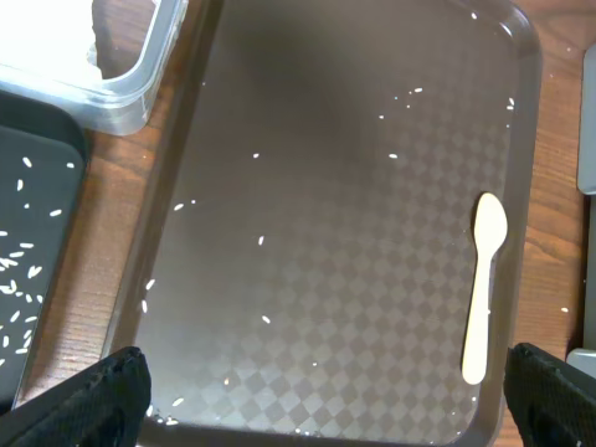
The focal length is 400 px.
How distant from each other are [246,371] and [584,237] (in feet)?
1.129

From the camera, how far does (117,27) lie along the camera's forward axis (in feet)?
0.909

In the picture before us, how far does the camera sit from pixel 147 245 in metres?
0.269

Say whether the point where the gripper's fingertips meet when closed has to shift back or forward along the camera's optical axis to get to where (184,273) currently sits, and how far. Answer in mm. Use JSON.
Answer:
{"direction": "forward", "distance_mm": 178}

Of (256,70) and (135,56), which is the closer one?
(135,56)

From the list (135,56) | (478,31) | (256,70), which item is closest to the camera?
(135,56)

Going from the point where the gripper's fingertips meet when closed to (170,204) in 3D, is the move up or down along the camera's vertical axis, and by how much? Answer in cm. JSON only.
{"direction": "up", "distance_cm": 4.7}

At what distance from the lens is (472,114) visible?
1.155 ft

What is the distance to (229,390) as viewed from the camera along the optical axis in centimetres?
27.4

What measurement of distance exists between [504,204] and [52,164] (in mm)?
351

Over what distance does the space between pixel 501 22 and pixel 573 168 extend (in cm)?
15.9

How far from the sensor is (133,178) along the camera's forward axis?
27.2 cm

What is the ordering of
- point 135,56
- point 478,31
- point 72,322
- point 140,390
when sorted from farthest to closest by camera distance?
point 478,31
point 135,56
point 72,322
point 140,390

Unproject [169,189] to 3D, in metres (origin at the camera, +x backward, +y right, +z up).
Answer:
(-0.276, -0.086, 0.023)

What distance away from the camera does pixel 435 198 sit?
1.092 feet

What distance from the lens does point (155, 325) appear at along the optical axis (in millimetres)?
265

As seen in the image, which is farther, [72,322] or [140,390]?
[72,322]

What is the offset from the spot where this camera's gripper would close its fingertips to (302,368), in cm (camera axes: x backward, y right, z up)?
(-19.4, -0.2, -7.0)

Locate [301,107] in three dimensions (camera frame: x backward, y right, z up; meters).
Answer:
(-0.307, 0.003, 0.088)

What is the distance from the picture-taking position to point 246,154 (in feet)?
0.959

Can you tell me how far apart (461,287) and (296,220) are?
0.154 meters

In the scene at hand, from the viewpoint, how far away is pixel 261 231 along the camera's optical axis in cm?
29.0

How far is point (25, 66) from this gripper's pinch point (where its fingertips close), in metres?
0.195

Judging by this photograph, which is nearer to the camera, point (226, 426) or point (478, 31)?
point (226, 426)

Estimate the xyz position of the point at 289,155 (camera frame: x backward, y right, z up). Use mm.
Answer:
(-301, -5, 50)

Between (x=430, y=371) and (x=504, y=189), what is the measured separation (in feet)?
0.573

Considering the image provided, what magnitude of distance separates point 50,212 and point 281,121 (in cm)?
16.2
